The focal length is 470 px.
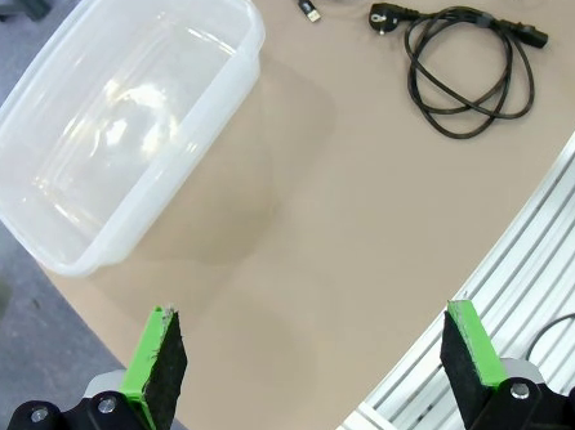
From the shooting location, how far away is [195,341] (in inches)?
19.79

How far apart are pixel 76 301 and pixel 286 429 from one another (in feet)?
0.952

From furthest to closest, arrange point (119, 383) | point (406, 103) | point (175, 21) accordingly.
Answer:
point (175, 21), point (406, 103), point (119, 383)

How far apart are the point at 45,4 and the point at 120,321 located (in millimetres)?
1727

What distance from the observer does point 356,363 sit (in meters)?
0.477

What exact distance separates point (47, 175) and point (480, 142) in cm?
52.8

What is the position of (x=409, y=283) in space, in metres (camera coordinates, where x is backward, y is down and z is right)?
(-0.483, 0.074, 0.129)

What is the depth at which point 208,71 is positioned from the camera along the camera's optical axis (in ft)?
1.777

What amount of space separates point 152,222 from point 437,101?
35.5cm

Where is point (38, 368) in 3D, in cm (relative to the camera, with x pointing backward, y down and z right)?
(-143.7, 55.1, -88.7)

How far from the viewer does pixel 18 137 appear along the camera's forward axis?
48.8 centimetres

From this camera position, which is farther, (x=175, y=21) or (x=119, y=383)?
(x=175, y=21)

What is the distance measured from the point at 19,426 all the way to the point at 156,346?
1.77 inches

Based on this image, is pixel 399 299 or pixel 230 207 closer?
pixel 399 299

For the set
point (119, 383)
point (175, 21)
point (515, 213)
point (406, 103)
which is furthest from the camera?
point (175, 21)

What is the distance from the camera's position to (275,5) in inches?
21.81

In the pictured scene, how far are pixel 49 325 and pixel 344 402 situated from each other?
1341 millimetres

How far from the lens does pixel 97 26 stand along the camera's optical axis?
0.506 m

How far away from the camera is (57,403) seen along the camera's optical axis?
140.9cm

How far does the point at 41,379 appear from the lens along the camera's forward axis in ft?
4.687

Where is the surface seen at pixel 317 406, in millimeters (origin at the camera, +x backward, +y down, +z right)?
(-475, 207, 31)

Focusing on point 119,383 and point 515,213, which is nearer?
point 119,383

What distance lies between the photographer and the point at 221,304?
1.659 feet
